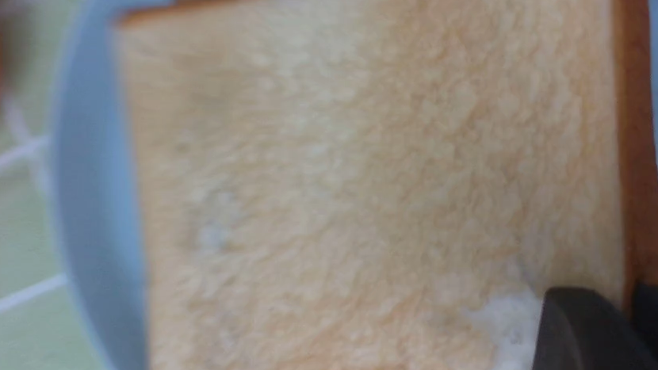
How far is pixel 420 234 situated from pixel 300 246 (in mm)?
25

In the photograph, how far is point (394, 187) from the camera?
142mm

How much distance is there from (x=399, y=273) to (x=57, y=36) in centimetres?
14.3

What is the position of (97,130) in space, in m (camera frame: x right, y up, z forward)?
(-0.068, 0.016, 0.210)

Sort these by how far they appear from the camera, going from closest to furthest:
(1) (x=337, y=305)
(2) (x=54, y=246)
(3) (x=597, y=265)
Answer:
(3) (x=597, y=265)
(1) (x=337, y=305)
(2) (x=54, y=246)

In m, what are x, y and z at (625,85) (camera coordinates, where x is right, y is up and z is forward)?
(0.052, 0.017, 0.125)

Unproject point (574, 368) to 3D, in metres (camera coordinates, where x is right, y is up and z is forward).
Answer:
(0.032, -0.024, 0.096)

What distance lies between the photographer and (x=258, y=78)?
0.491 ft

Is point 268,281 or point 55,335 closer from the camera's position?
point 268,281

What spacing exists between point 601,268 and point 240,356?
0.075 metres

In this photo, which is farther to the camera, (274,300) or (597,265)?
(274,300)

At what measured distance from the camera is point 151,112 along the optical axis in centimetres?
15.6

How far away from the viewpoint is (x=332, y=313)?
14.6cm

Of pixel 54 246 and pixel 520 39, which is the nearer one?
pixel 520 39

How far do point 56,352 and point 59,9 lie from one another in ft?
0.354

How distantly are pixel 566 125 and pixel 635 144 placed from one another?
13 mm

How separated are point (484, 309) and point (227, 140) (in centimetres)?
6.3

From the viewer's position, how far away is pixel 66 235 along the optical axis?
20.4 centimetres

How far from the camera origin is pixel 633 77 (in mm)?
128

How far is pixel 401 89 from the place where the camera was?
0.461ft

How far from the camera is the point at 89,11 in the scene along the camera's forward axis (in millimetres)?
199

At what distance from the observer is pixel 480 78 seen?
134 mm

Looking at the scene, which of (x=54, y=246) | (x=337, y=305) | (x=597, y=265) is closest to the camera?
(x=597, y=265)
